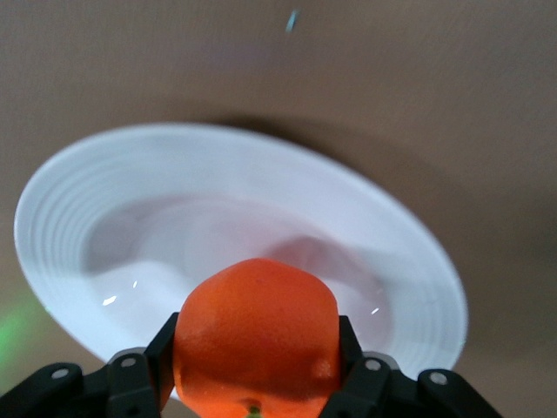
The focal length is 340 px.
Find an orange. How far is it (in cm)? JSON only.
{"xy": [256, 335], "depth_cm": 11.6}
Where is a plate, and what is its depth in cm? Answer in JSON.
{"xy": [142, 209], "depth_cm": 14.7}
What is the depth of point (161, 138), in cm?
11.5
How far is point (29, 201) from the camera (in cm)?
13.7
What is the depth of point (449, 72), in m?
0.111
